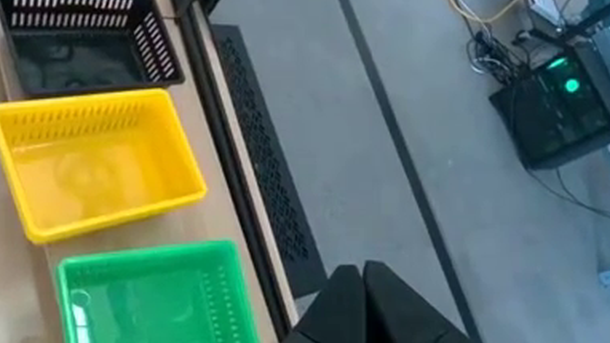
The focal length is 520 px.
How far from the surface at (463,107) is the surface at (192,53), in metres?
I'd say 2.228 metres.
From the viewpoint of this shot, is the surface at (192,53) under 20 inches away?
no
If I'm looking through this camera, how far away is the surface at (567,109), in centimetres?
Somewhere near 262.2 centimetres.
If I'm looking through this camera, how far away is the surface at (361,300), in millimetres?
That's 85 millimetres.
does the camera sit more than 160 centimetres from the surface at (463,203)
yes
